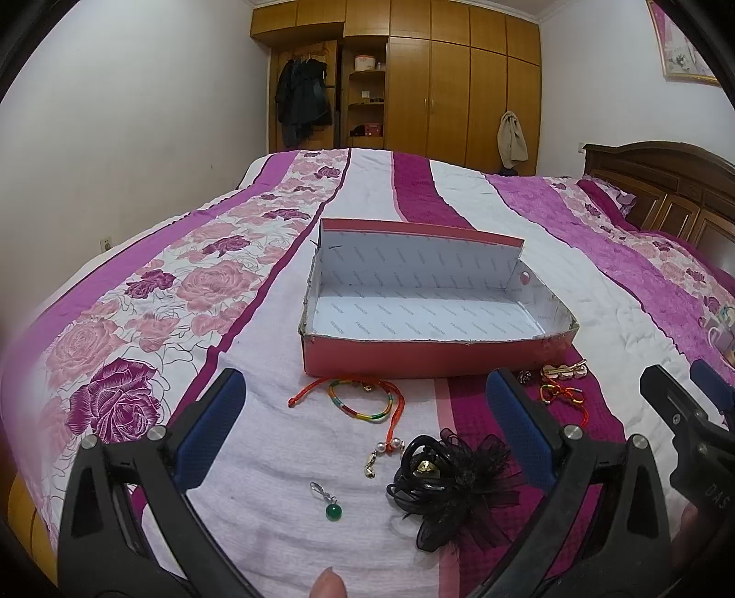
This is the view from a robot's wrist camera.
The nearer to the camera, of the spot at pixel [207, 356] and the spot at pixel [405, 189], is the spot at pixel [207, 356].
The nearer to the camera, of the spot at pixel [203, 469] and the spot at pixel [183, 341], is the spot at pixel [203, 469].
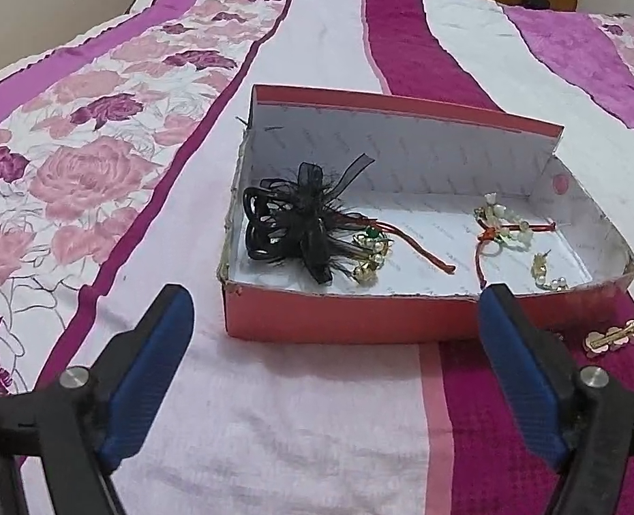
The nearer to the camera, of the spot at pixel [145, 75] and the spot at pixel [28, 402], is the spot at pixel [28, 402].
The nearer to the camera, of the spot at pixel [309, 505] and the spot at pixel [116, 165], is the spot at pixel [309, 505].
